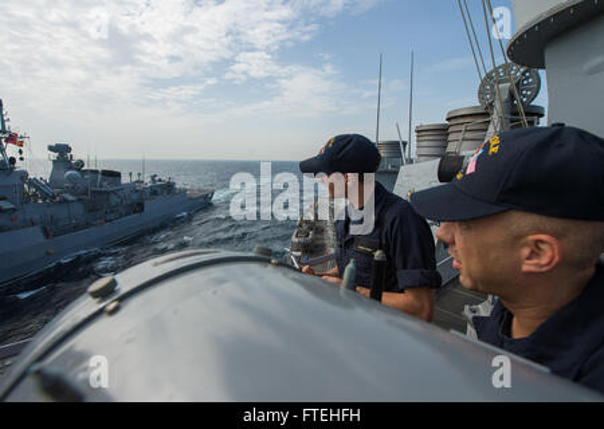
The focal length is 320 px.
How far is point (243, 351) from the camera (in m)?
0.441
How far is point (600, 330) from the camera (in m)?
0.525
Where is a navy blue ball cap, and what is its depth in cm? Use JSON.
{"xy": [344, 156], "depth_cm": 108.1}
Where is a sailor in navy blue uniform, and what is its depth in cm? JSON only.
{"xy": [383, 232], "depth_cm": 102.5}
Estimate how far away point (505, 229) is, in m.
0.593
